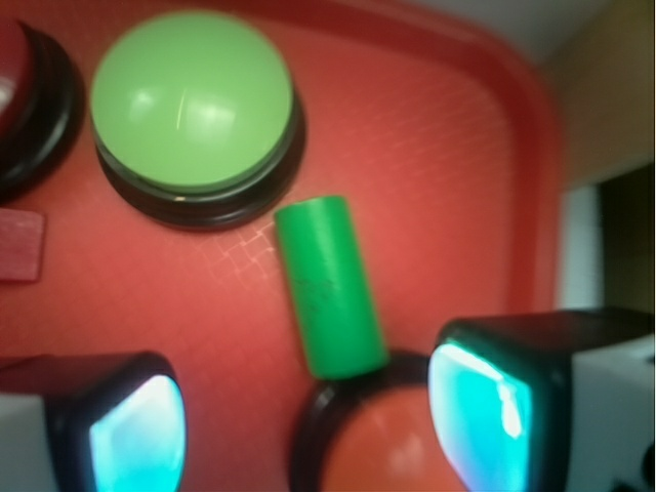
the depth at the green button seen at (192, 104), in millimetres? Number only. 113
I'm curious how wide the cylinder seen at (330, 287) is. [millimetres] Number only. 27
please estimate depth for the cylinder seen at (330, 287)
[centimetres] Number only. 11.5
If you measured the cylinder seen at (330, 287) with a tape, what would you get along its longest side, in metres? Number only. 0.062
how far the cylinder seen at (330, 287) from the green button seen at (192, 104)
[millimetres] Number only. 78
